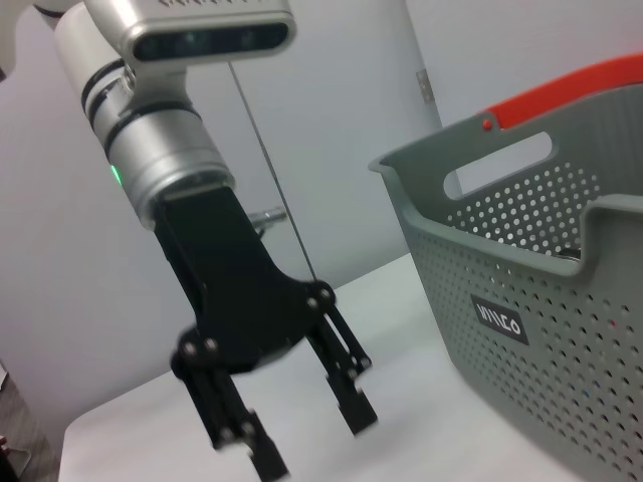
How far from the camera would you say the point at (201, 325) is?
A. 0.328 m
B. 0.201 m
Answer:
A
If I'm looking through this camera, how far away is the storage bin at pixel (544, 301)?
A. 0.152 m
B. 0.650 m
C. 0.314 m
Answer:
C
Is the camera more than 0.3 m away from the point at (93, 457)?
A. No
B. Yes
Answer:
B
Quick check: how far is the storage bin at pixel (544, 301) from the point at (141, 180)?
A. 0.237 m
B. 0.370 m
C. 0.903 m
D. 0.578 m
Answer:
A
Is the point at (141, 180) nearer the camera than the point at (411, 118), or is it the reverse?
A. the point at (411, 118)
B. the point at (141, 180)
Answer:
B
